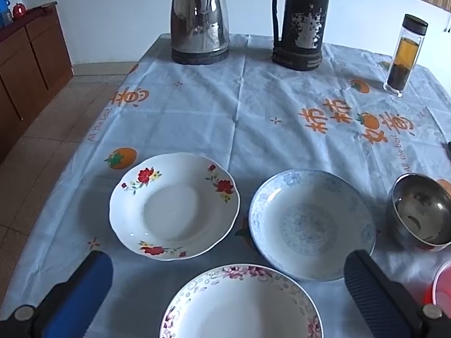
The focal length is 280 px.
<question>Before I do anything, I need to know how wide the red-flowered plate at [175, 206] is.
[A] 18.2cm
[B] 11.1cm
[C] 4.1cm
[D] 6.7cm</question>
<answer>[A]</answer>
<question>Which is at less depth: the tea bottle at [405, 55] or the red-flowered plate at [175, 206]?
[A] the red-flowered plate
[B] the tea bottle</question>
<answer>[A]</answer>
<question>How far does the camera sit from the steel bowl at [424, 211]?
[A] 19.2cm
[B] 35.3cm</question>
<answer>[B]</answer>
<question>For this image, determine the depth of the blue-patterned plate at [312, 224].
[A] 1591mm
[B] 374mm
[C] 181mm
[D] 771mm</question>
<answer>[B]</answer>
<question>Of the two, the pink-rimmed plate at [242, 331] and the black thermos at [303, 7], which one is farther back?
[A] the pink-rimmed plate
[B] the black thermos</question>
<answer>[B]</answer>
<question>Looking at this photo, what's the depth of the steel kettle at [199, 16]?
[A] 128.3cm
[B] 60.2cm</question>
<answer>[B]</answer>
